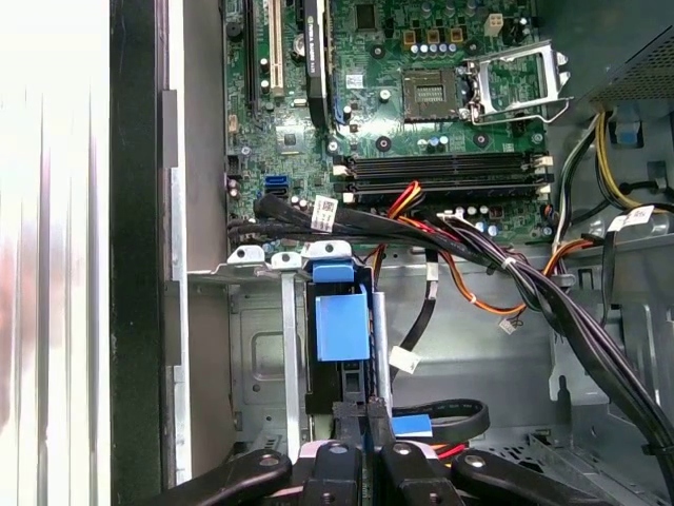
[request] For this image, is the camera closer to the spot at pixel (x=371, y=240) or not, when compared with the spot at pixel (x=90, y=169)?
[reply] Yep.
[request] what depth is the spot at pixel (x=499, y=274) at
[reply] 0.32 metres.
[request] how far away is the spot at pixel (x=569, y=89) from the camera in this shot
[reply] 0.29 metres.
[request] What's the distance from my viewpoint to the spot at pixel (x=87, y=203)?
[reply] 0.33 metres.
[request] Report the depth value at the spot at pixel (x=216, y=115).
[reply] 0.30 metres.
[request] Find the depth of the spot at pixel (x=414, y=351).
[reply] 0.32 metres.
